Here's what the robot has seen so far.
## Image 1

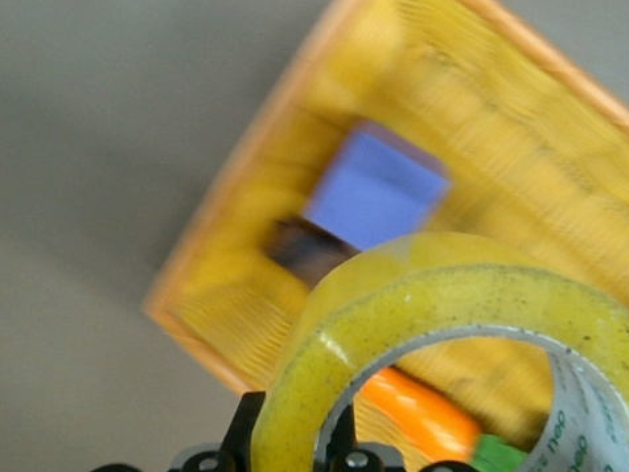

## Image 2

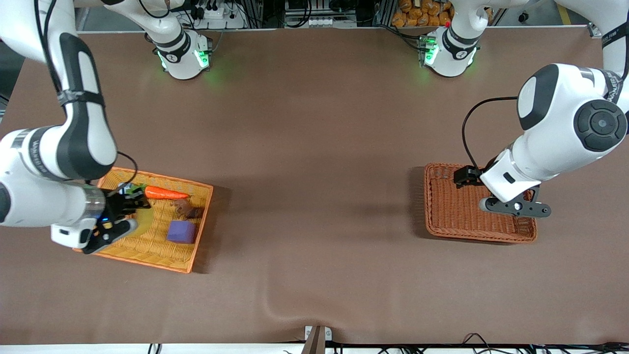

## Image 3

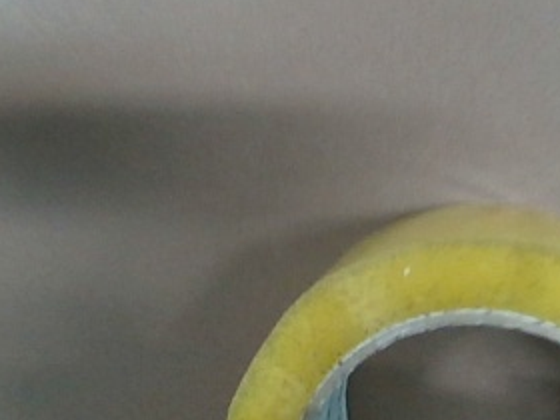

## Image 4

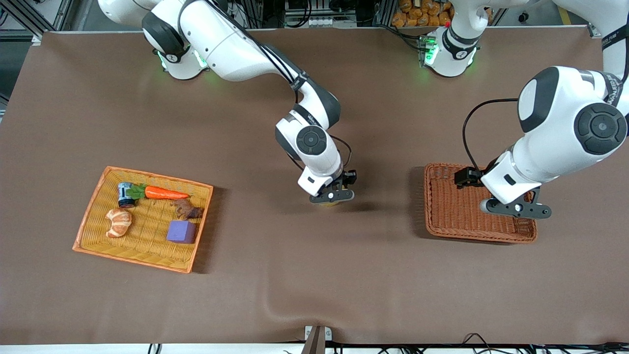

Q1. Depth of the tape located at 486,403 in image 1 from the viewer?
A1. 14.8 inches.

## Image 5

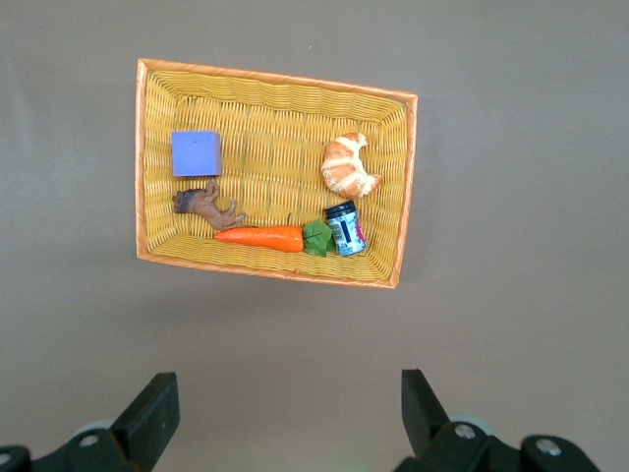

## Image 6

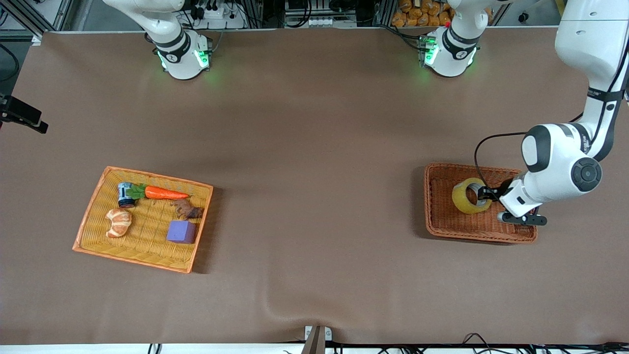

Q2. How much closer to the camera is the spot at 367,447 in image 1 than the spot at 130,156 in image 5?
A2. 18.3 inches.

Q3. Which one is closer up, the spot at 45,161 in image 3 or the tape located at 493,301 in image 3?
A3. The tape located at 493,301 in image 3.

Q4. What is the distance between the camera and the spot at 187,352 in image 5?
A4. 25.2 inches.

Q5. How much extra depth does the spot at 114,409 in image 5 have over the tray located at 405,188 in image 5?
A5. 3.7 inches.

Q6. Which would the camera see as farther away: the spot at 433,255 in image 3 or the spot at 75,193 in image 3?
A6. The spot at 75,193 in image 3.

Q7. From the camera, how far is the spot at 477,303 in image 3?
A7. 6.1 inches.

